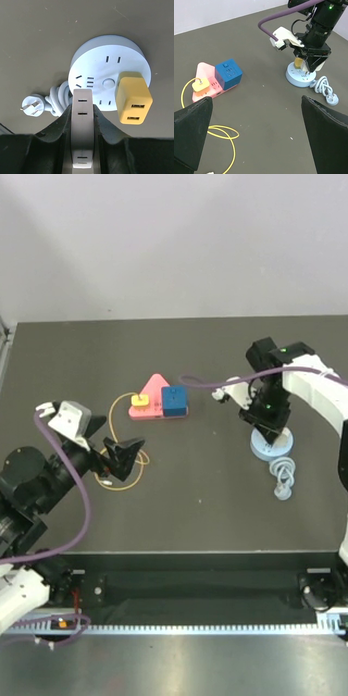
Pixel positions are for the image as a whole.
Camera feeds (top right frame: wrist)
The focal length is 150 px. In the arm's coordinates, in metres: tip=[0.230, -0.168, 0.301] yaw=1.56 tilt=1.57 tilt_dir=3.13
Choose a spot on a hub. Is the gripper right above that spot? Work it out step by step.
Hub: pixel (300, 80)
Where the gripper would land: (246, 164)
Error right in the picture ≈ 0.168 m
Error up in the picture ≈ 0.249 m
Picture right, in the arm's axes = (cos(yaw), sin(yaw)) = (cos(1.56), sin(1.56)) = (0.011, 1.000)
Picture up, in the arm's axes = (-sin(yaw), cos(yaw)) = (-1.000, 0.011)
Move = error right × picture right + error up × picture up = 0.168 × (0.011, 1.000) + 0.249 × (-1.000, 0.011) = (-0.247, 0.171) m
New position = tip + move = (0.230, -0.168) + (-0.247, 0.171) = (-0.017, 0.003) m
Distance to move = √((-0.247)² + 0.171²) = 0.300 m
Lined up (within 0.02 m)? 0.300 ≥ 0.02, so no
